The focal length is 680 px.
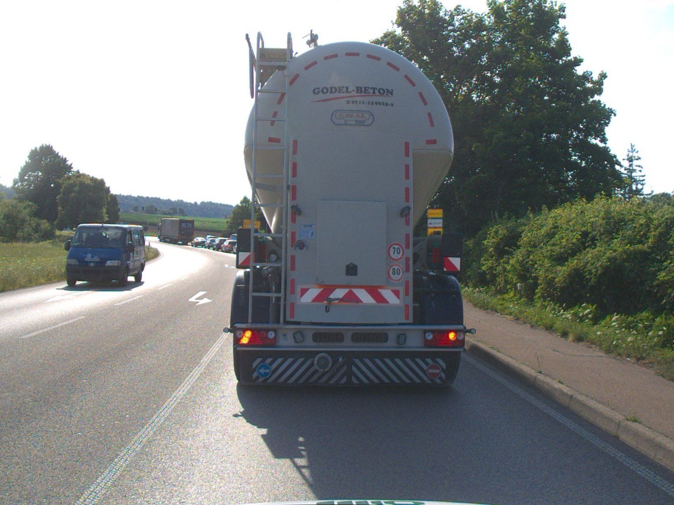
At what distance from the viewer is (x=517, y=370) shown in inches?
335

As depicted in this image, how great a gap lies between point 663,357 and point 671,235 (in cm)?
309

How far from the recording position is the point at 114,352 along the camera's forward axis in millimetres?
9792

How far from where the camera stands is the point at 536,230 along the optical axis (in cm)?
1675

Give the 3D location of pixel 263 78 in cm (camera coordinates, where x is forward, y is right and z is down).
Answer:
(858, -93, -209)

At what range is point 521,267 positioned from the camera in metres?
16.9

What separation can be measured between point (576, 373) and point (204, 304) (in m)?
11.8

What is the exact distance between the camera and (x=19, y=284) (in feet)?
71.4

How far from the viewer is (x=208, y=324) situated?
1334 centimetres

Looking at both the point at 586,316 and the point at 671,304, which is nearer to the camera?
the point at 671,304

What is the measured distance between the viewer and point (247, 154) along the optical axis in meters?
7.86

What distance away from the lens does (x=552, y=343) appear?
413 inches

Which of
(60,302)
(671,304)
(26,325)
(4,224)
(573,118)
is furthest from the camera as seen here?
(4,224)

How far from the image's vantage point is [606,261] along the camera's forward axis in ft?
37.6

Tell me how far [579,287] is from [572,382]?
6.13 m

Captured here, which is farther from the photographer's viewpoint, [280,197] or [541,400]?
[280,197]

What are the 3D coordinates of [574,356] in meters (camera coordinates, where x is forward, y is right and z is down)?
(9.26, 3.23, 1.34)

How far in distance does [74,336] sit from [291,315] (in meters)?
5.80

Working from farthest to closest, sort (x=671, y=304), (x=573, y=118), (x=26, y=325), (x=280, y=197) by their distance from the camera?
(x=573, y=118) → (x=26, y=325) → (x=671, y=304) → (x=280, y=197)

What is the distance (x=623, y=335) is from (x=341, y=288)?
189 inches

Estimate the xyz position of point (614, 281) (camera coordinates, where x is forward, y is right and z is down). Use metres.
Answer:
(11.92, 4.86, 0.49)

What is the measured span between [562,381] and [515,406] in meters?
0.99
